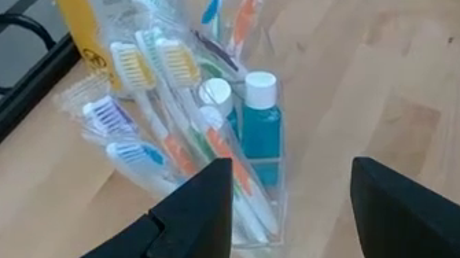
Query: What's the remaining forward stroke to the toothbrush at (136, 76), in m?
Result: The toothbrush at (136, 76): 0.128 meters.
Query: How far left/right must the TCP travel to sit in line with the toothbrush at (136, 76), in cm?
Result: About 7.0 centimeters left, I think.
